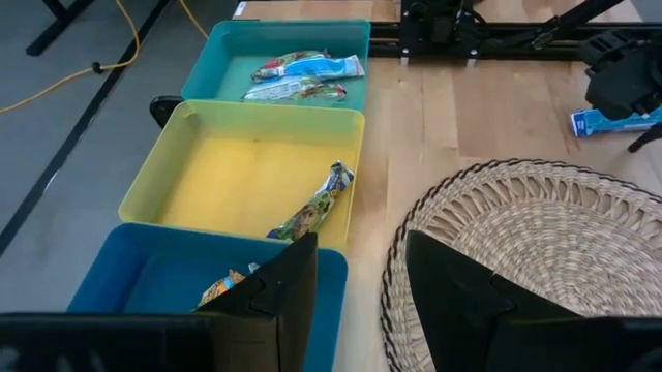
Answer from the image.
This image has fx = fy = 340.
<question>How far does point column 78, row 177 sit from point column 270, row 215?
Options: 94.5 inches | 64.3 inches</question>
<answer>64.3 inches</answer>
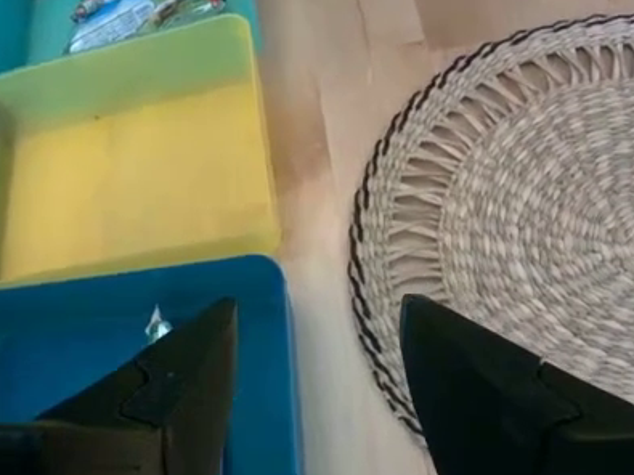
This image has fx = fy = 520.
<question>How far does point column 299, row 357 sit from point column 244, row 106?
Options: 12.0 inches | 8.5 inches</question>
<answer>8.5 inches</answer>
